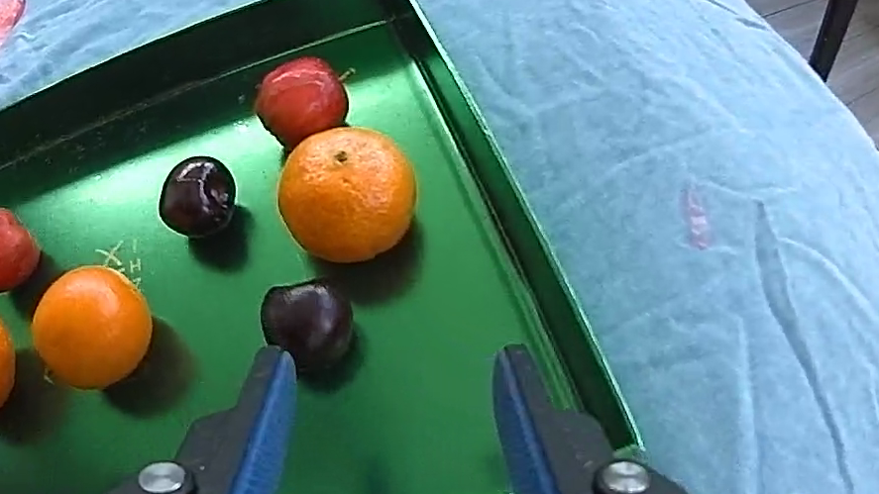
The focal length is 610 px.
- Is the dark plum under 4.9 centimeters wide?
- yes
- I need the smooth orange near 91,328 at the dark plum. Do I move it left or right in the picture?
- right
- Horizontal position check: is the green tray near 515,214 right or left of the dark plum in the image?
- right
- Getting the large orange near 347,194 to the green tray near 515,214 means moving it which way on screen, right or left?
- right
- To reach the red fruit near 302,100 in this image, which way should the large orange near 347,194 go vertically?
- up
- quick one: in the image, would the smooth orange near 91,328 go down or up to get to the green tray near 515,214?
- up
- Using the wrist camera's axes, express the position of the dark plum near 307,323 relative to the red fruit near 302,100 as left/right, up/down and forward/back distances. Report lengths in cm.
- right 0.8 centimeters; down 7.2 centimeters; back 4.3 centimeters
